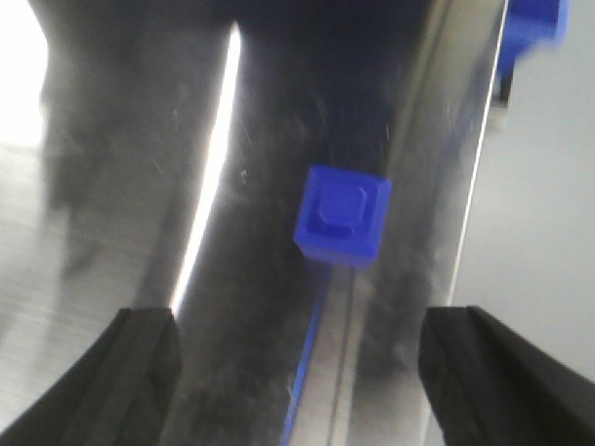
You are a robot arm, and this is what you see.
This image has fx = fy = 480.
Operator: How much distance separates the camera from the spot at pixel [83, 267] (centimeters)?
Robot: 33.5 centimeters.
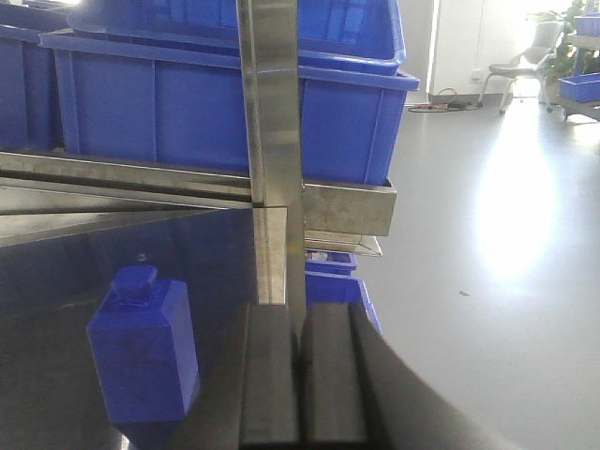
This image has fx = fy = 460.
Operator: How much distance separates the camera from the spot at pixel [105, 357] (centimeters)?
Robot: 25.7 centimeters.
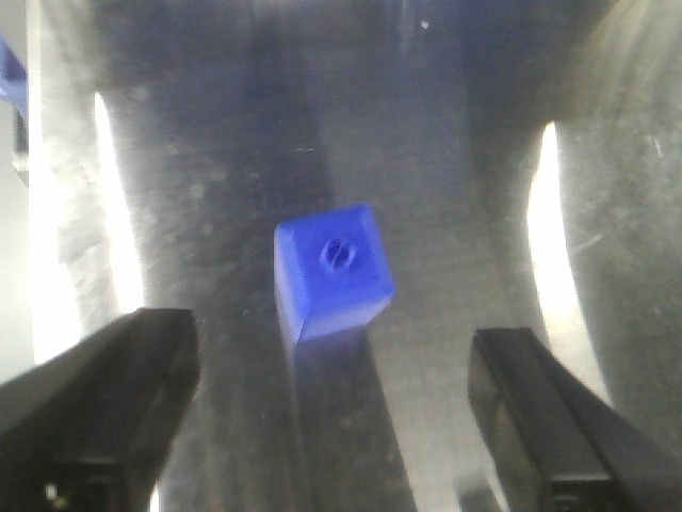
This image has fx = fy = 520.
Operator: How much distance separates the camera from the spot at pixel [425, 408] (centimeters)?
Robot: 28.2 centimeters.
